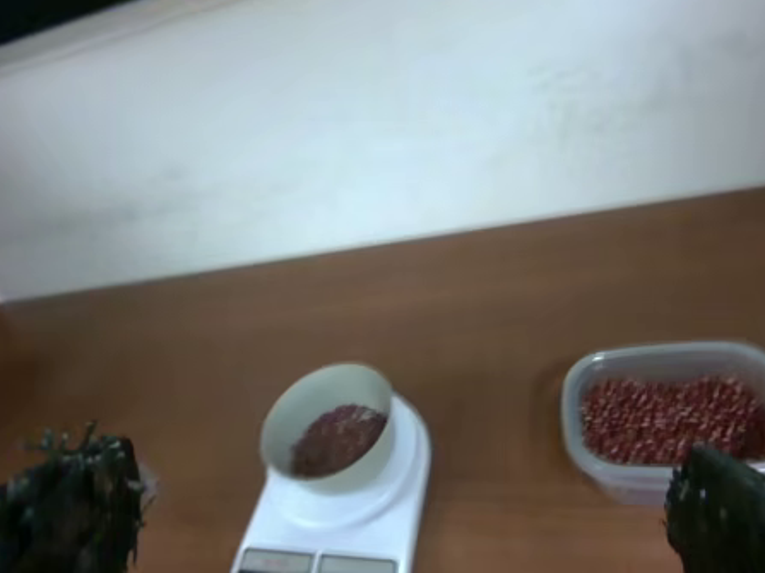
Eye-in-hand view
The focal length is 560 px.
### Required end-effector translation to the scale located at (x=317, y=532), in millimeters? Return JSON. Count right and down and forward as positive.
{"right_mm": -82, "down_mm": 326, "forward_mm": 256}

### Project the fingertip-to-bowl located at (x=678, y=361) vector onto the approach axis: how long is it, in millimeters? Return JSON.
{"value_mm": 303}

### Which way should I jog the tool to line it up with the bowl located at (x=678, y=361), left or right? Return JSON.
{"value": "right"}

